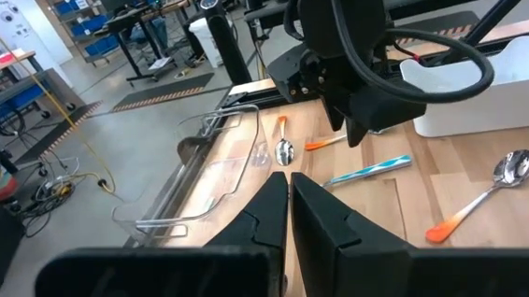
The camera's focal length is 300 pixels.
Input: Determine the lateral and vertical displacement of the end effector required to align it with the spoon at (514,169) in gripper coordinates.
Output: 11.6 in to the right, 4.3 in down.
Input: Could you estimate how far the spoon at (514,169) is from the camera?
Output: 14.1 in.
